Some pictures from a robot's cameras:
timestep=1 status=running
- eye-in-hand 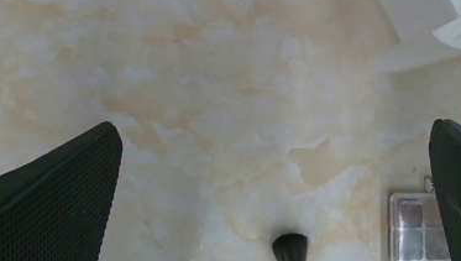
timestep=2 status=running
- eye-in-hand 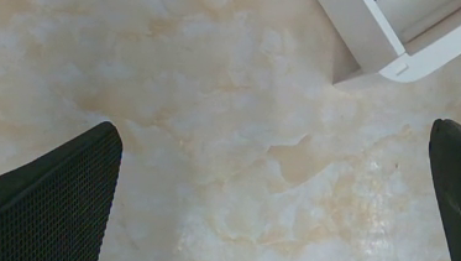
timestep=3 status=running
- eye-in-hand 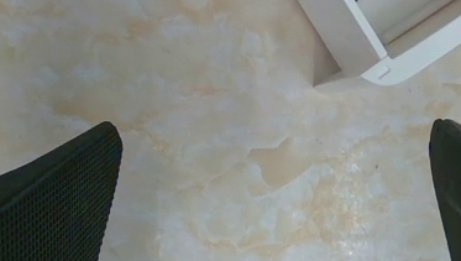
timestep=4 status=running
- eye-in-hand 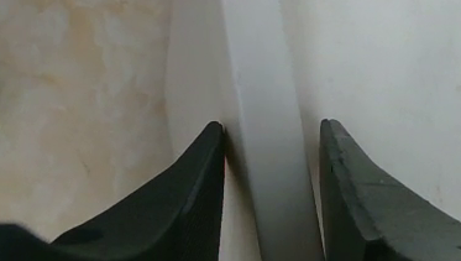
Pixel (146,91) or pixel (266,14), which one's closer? Pixel (266,14)
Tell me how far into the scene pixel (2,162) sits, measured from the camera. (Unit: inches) 14.7 inches
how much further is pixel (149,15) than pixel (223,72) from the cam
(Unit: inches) 10.5 inches
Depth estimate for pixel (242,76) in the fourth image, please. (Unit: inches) 5.0 inches
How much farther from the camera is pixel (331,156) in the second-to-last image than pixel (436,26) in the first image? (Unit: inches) 4.9 inches
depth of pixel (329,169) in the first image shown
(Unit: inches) 14.1 inches
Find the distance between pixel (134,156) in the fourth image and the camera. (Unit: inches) 15.1 inches
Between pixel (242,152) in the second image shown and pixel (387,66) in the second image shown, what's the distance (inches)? 4.4 inches
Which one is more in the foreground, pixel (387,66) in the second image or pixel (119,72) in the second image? Pixel (387,66) in the second image
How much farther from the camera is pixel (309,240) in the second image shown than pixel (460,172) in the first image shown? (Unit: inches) 9.0 inches
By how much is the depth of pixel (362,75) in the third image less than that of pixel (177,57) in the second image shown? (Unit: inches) 2.3 inches
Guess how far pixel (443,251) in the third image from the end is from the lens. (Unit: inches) 14.4 inches
